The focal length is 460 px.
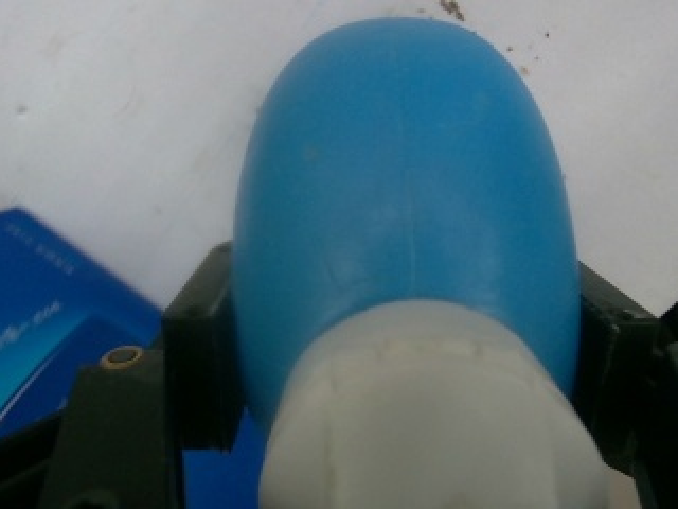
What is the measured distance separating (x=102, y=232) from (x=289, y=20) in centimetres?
18.3

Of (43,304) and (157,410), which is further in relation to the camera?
(43,304)

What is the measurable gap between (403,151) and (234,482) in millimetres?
237

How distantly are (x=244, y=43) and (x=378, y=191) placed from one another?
23.8cm

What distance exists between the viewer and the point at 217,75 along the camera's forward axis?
10.87 inches

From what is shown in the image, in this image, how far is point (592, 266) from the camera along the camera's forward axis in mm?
303

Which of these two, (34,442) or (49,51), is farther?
(49,51)

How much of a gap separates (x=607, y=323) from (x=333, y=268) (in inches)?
1.80

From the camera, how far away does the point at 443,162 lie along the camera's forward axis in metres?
0.073

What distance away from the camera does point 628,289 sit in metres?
0.307

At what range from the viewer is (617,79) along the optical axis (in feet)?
0.881

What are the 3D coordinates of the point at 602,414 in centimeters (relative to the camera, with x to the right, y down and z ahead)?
(4.4, 2.7, 7.7)

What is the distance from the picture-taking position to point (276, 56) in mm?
272

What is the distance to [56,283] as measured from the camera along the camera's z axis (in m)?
0.274

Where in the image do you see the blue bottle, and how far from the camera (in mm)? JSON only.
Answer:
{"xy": [403, 202], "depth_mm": 70}

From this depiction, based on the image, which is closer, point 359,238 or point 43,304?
point 359,238

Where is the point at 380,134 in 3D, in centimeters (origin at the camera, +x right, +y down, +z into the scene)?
(0.7, -2.0, 7.5)

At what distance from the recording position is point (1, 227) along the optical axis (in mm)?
283
